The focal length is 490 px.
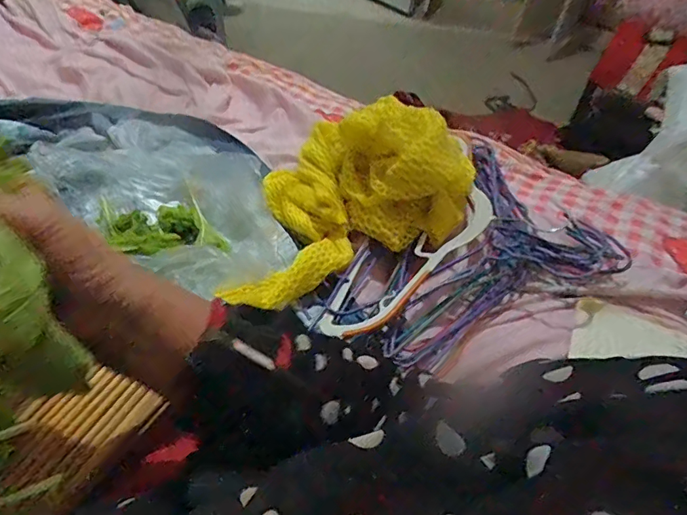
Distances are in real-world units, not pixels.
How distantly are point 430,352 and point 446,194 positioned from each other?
0.18 meters

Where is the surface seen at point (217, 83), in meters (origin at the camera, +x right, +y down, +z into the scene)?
(-0.220, -0.304, 0.841)

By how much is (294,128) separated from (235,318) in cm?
52.7

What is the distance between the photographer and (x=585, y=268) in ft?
1.82

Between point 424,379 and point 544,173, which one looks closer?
point 424,379

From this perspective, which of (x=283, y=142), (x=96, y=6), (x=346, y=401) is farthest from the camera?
(x=96, y=6)

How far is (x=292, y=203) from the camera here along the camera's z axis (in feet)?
1.95

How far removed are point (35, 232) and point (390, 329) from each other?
1.204ft

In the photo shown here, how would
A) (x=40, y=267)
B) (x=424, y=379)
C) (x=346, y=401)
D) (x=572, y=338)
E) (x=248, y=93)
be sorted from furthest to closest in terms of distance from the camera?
(x=248, y=93), (x=572, y=338), (x=424, y=379), (x=346, y=401), (x=40, y=267)

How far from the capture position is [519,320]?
1.738 feet

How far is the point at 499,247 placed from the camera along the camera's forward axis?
56.8cm

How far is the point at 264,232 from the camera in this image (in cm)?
57.5

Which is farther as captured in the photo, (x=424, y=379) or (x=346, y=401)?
(x=424, y=379)

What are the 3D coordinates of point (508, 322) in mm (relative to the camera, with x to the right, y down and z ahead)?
(175, 70, 534)

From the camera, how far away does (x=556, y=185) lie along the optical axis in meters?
0.71

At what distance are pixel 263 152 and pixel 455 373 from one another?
42.8 centimetres

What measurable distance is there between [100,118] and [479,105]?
1.74 metres

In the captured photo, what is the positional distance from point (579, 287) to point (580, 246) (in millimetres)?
46

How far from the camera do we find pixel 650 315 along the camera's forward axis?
0.55 m

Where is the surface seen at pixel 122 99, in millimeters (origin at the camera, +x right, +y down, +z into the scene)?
(-369, -264, 793)

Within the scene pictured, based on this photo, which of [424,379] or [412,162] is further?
[412,162]

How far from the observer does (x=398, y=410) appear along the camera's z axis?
28.5 cm

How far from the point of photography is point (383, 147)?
56.6 cm
